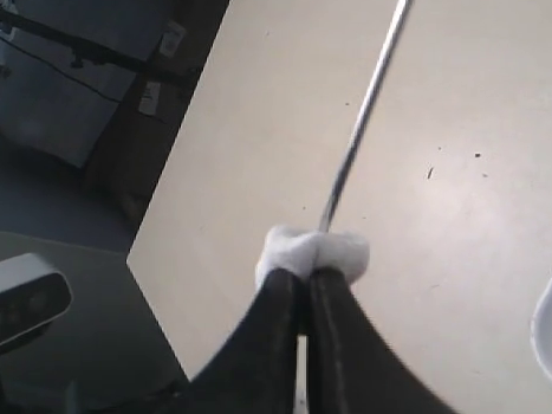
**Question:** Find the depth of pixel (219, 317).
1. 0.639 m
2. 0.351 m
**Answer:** 1.

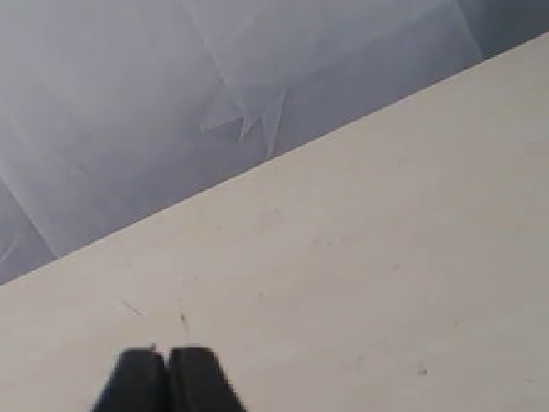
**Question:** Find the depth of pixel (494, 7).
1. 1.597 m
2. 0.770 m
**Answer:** 2.

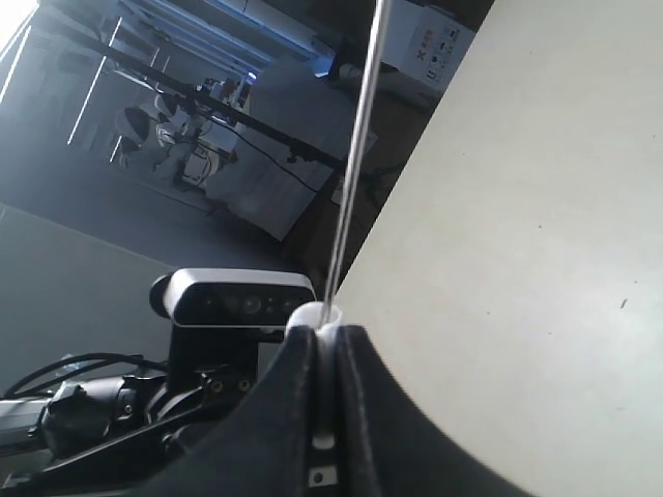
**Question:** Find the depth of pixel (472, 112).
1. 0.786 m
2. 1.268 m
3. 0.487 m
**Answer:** 1.

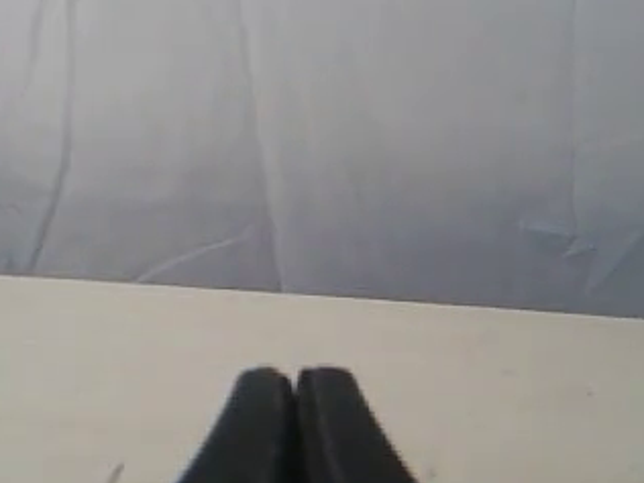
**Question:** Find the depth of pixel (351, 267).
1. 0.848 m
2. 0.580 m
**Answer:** 1.

